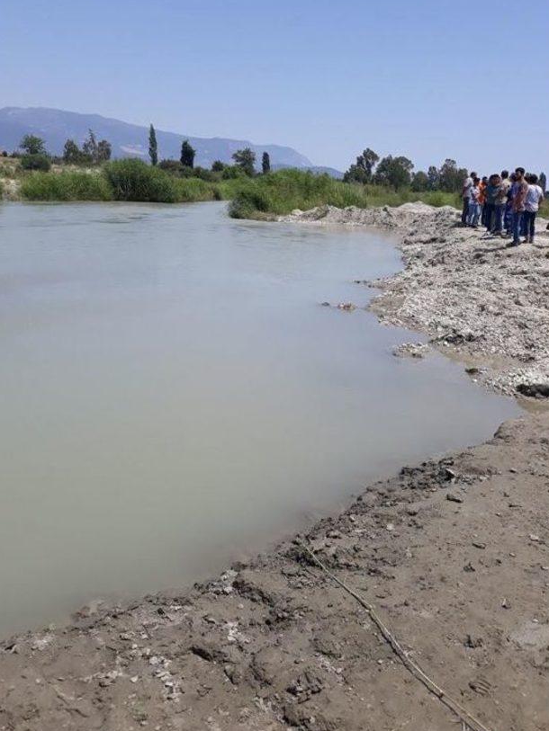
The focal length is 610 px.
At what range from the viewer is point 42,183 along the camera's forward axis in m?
39.4

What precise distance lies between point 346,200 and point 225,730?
39934mm

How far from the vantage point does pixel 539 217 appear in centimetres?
2486

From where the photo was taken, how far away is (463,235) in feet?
64.9

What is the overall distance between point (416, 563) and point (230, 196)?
50.5 m

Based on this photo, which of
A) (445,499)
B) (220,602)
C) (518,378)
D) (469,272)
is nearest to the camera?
(220,602)

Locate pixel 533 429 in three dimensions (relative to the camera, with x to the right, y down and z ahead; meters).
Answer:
(2.57, 0.63, 6.13)

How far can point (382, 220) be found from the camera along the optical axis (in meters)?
34.4

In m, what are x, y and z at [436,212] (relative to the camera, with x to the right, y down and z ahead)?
(8.60, -8.16, 32.68)

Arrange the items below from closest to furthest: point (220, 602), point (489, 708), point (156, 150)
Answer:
point (489, 708), point (220, 602), point (156, 150)

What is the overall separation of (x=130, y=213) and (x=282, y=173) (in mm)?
11075

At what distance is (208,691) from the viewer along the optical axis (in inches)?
116

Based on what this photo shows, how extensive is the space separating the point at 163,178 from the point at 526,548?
141 ft

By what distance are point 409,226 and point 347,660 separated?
31.3 meters

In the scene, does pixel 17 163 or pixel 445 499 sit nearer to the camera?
pixel 445 499

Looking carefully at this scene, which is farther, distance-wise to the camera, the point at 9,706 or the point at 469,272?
the point at 469,272

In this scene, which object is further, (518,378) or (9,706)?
(518,378)

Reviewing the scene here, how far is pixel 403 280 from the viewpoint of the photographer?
15579 millimetres

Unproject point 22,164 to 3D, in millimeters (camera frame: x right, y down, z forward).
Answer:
(-24206, -19264, 58718)

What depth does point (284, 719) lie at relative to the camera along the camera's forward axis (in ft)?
9.14

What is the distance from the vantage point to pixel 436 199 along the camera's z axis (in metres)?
38.8

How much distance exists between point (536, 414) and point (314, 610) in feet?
13.9

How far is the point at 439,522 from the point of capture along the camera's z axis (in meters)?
4.39
